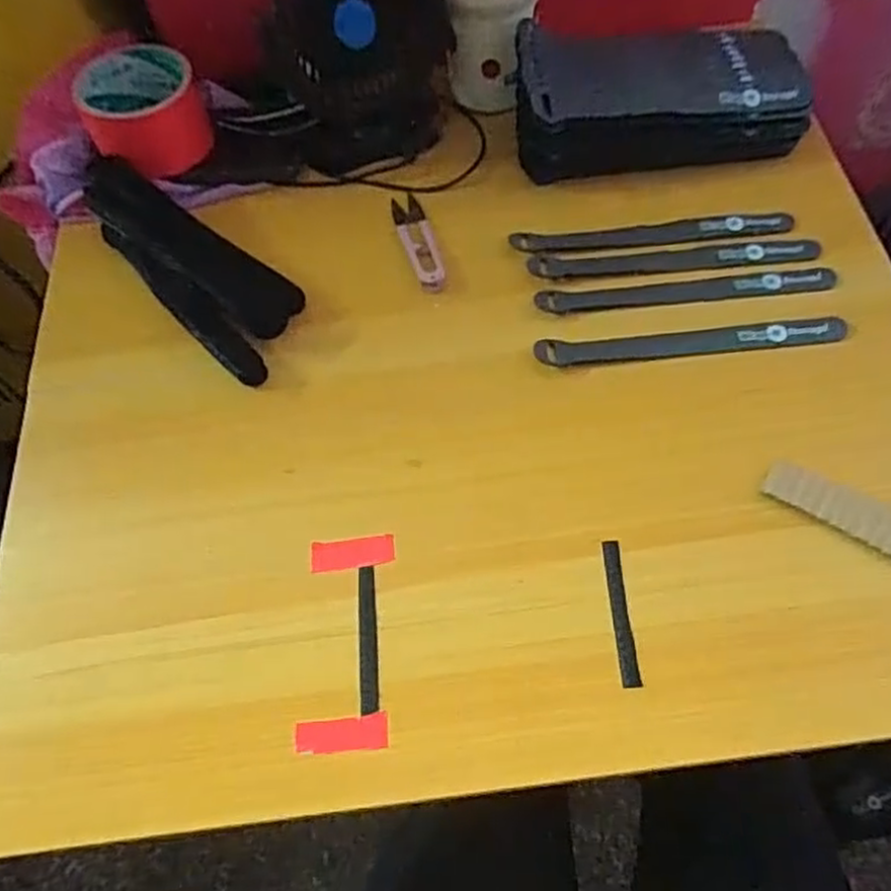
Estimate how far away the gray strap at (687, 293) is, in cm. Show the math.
Edge pixels: (536, 305), (837, 278)
Real size ≈ 20.2 cm
Size in the image = sqrt((837 - 536)^2 + (305 - 278)^2) = 302 px
Focal length ≈ 710 px
Depth = focal length * real size / size in the image = 710 * 20.2 / 302 = 47.5 cm
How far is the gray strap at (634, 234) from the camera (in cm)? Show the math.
Edge pixels: (511, 245), (794, 221)
Real size ≈ 19.9 cm
Size in the image = sqrt((794 - 511)^2 + (245 - 221)^2) = 284 px
Depth = focal length * real size / size in the image = 710 * 19.9 / 284 = 49.7 cm
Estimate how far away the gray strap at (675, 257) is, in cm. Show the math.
Edge pixels: (529, 270), (822, 248)
Real size ≈ 20.1 cm
Size in the image = sqrt((822 - 529)^2 + (270 - 248)^2) = 294 px
Depth = focal length * real size / size in the image = 710 * 20.1 / 294 = 48.5 cm
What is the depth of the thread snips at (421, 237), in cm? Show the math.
Edge pixels: (404, 197), (439, 291)
Real size ≈ 7.2 cm
Size in the image = sqrt((439 - 404)^2 + (291 - 197)^2) = 100 px
Depth = focal length * real size / size in the image = 710 * 7.2 / 100 = 51.1 cm
